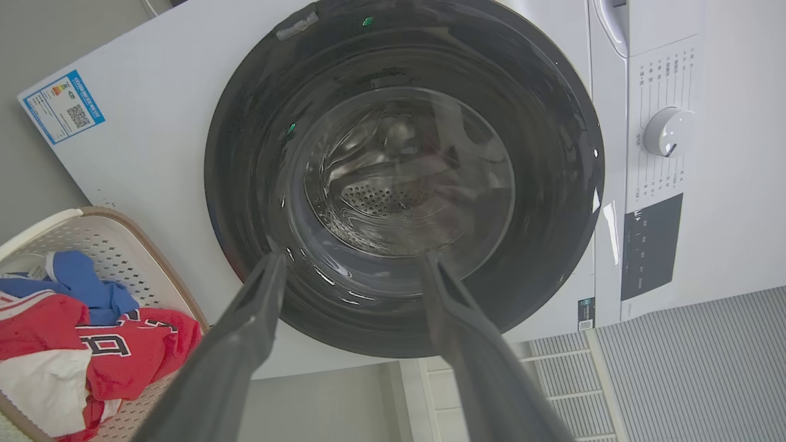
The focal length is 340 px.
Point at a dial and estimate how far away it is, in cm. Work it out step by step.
Pixel: (667, 129)
Edges: (663, 156), (675, 107)
Apparent span = sqrt((675 - 663)^2 + (156 - 107)^2) = 50 px
Real span ≈ 5.7 cm
Distance from the camera = focal length * real span / apparent span = 340 * 5.7 / 50 = 38.8 cm
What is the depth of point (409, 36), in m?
0.338
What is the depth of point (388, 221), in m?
0.529
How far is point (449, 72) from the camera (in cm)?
36.1
